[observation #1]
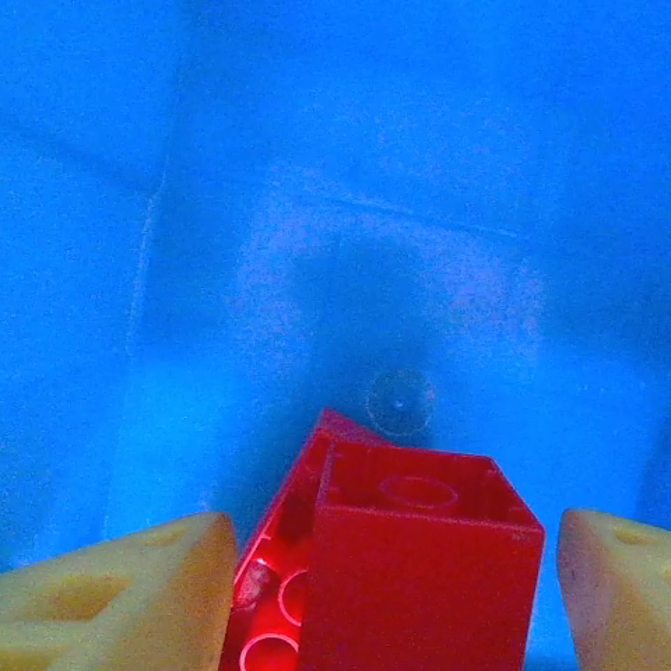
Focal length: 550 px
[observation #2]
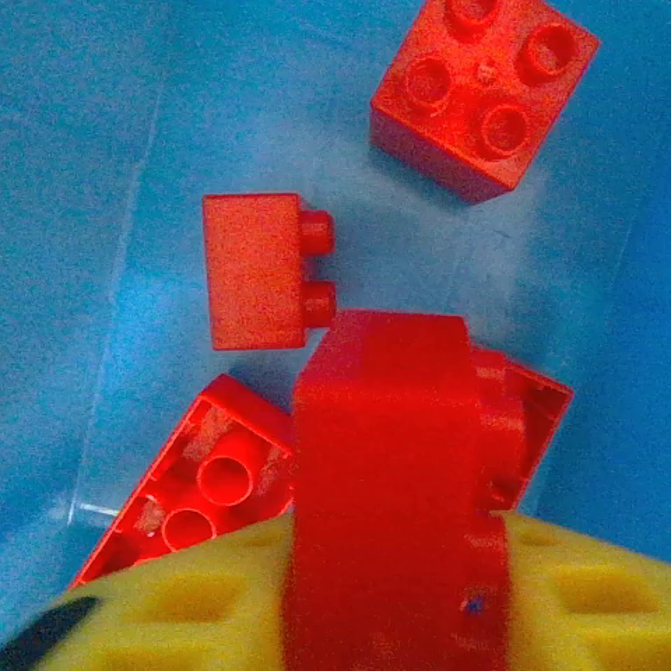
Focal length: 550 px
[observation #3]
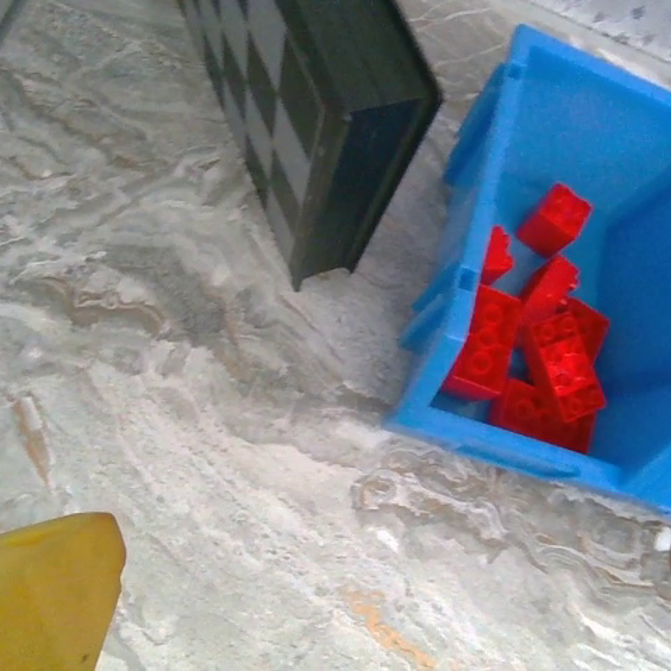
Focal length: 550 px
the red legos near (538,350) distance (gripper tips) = 26 cm
